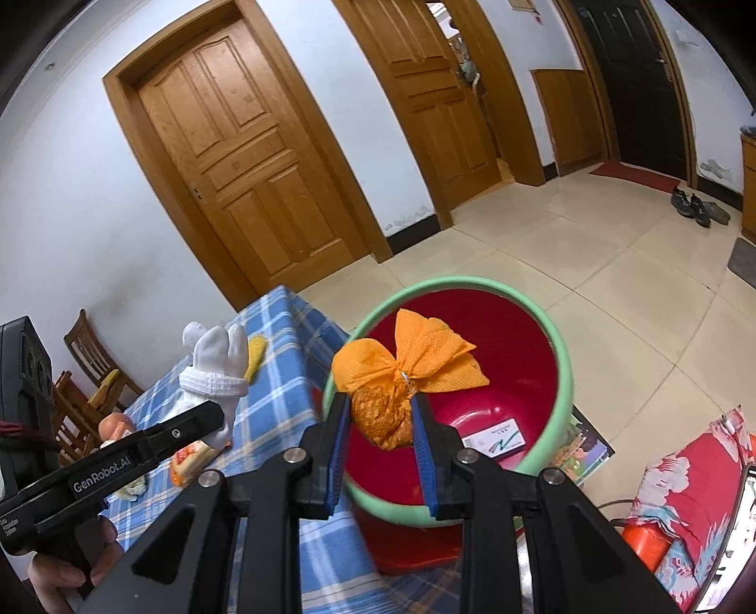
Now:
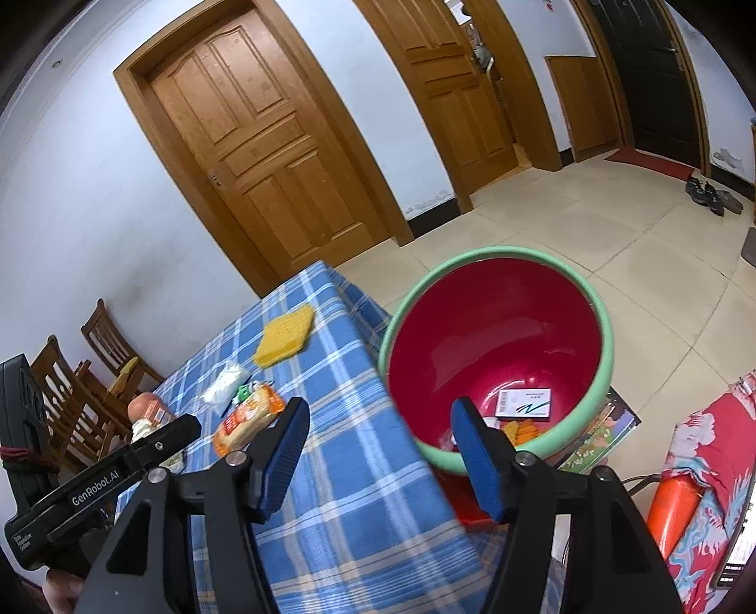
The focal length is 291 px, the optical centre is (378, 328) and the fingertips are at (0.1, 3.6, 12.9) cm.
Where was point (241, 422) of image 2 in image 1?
[191, 453]
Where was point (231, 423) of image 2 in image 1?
[183, 454]
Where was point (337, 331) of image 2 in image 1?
[283, 366]
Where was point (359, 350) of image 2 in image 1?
[301, 388]
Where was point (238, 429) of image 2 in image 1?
[188, 459]
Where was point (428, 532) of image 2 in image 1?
[346, 582]
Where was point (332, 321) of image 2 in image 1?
[281, 354]
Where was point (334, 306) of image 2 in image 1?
[285, 337]
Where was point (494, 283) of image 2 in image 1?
[451, 314]
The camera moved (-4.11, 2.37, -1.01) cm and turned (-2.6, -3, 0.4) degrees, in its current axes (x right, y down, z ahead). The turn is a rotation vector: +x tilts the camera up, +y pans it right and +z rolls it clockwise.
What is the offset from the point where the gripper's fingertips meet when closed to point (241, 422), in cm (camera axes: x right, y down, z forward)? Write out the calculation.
In image 1: (191, 453)
Lens distortion: too large to triangulate
Depth by eye ≈ 25.5 cm
Right of the camera ≈ -13.6 cm
Down from the camera ≈ 9.3 cm
From the fingertips = (right, down, depth) - fingertips = (-13.6, 9.3, 25.5) - (0.1, 3.6, 12.9) = (-13.7, 5.7, 12.6) cm
Would closing now pinch that exact spot? no
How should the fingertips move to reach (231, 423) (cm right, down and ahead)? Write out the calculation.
In image 1: (183, 454)
Lens distortion: too large to triangulate
Depth by eye ≈ 26.0 cm
Right of the camera ≈ -15.1 cm
Down from the camera ≈ 9.8 cm
From the fingertips = (right, down, depth) - fingertips = (-15.1, 9.8, 26.0) - (0.1, 3.6, 12.9) = (-15.2, 6.2, 13.1) cm
Would closing now pinch that exact spot? no
